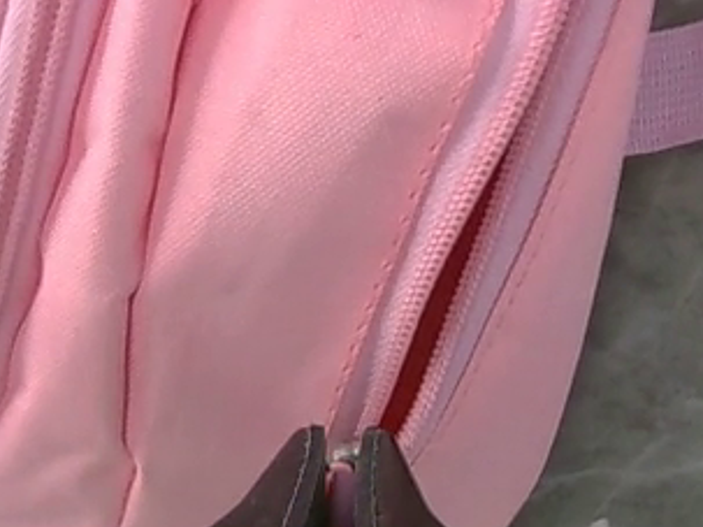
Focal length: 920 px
**Less than 0.2 meters between the lens and the spot at pixel column 397, row 416? Reply YES or NO.**
YES.

**What's the depth to the spot at pixel column 328, row 372 in metres? Digits only.**
0.156

**Distance from the spot at pixel column 351, row 472 to the spot at pixel column 407, row 103 in metres? Digits only.**
0.055

